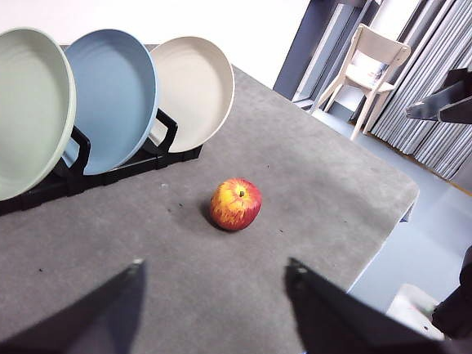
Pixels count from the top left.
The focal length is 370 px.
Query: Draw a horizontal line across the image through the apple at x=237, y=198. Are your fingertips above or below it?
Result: below
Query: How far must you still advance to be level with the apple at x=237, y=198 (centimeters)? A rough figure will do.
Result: around 37cm
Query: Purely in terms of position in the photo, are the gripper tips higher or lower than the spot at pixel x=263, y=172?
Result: lower
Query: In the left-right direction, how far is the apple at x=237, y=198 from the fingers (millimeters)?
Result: 29mm to the right
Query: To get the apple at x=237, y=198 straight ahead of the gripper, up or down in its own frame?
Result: down
